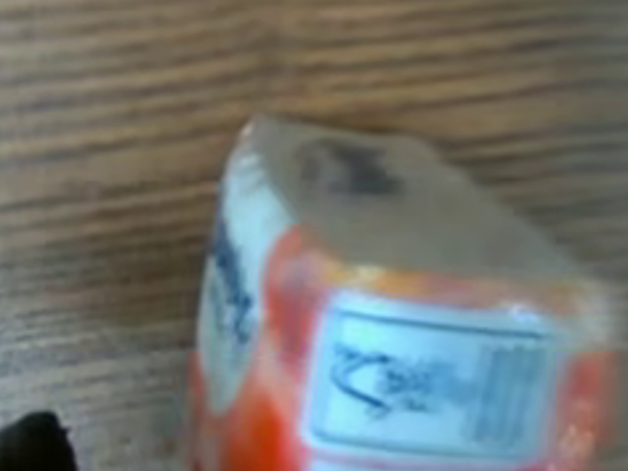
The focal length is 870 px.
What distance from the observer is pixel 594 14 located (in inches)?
4.42

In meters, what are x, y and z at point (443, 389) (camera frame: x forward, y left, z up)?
(0.066, -0.010, -0.011)

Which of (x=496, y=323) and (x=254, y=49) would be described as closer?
(x=496, y=323)

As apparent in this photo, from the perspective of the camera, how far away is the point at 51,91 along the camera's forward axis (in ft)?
0.355

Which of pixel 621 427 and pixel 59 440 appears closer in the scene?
pixel 59 440

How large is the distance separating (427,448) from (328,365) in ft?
0.034

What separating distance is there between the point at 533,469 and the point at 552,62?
6.3 cm

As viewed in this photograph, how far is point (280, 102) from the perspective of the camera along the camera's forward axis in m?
0.112

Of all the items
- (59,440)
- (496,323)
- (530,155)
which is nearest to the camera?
(496,323)

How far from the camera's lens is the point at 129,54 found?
10.8 cm

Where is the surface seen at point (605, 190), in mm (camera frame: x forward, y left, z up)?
(121, -42, 6)

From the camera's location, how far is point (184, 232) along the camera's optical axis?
0.116 meters

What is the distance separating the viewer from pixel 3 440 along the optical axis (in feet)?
0.291

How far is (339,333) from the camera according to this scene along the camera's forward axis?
2.53 inches

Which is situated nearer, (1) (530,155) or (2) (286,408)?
(2) (286,408)

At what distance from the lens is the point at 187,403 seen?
124mm

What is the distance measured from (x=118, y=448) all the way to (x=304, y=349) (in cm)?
6.9

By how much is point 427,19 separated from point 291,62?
1.9 cm

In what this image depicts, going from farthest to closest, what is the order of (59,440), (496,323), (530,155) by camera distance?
(530,155) > (59,440) > (496,323)

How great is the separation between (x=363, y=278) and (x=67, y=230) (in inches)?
2.41

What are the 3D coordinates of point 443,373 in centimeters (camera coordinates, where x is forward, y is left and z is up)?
(6.5, -1.0, -1.0)

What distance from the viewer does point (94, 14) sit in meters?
0.106
